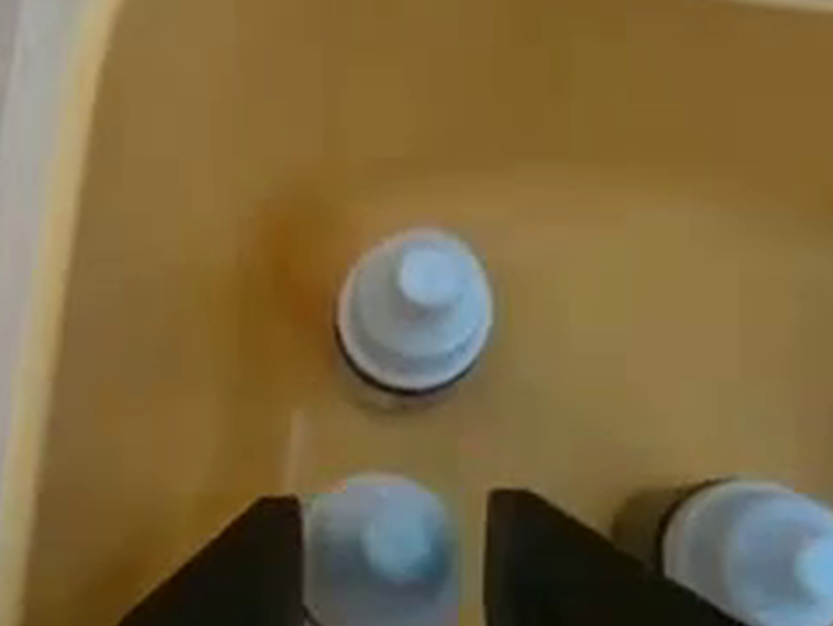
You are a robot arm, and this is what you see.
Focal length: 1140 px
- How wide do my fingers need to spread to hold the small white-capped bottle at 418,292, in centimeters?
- Around 1.8 centimetres, I'd say.
